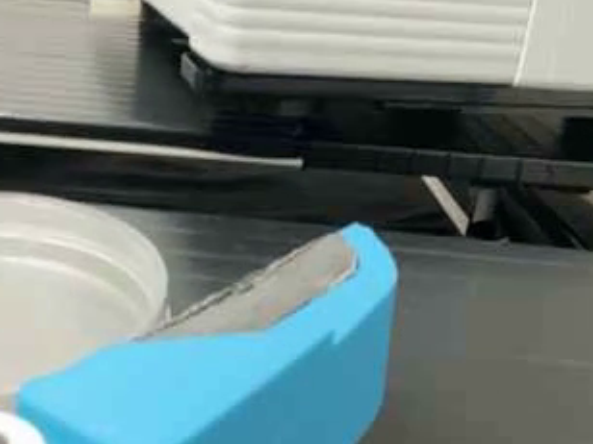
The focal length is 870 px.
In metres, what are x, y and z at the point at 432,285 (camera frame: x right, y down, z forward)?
(0.038, 0.018, 0.250)

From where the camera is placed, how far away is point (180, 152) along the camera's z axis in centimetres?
37.9

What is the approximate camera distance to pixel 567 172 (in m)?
0.395

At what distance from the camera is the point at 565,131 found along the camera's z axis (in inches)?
17.25

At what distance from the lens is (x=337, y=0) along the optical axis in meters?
0.303

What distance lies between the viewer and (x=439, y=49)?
322mm

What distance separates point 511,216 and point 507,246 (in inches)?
14.23

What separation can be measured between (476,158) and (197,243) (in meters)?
0.172

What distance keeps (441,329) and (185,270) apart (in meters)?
0.071

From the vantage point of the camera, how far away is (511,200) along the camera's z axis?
24.79 inches

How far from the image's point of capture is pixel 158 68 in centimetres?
47.6

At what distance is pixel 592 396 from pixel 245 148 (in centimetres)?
21.0

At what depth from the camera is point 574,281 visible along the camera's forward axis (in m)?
0.264

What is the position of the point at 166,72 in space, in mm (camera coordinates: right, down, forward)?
(-72, -83, 473)

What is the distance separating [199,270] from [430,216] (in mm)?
469

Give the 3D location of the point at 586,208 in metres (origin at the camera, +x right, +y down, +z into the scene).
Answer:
(0.178, -0.009, 0.546)

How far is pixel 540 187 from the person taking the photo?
1.298ft
